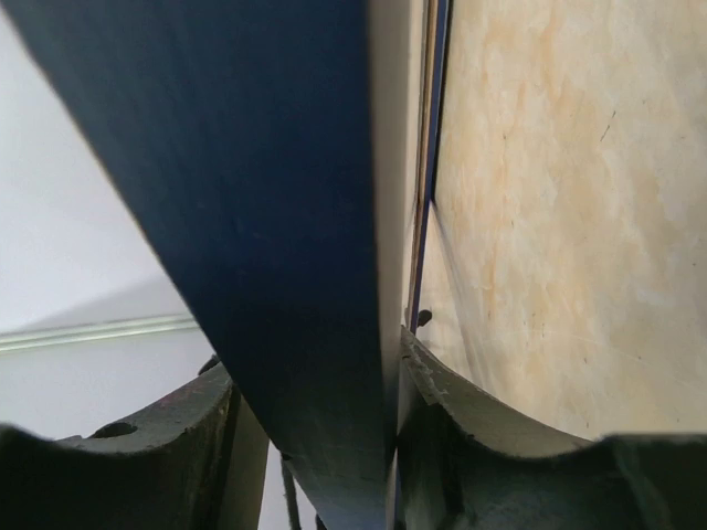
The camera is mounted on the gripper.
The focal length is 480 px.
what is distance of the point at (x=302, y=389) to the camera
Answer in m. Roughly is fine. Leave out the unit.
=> 0.08
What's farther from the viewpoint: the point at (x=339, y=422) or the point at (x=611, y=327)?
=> point at (x=611, y=327)
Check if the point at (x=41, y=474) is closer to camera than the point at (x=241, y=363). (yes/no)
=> yes
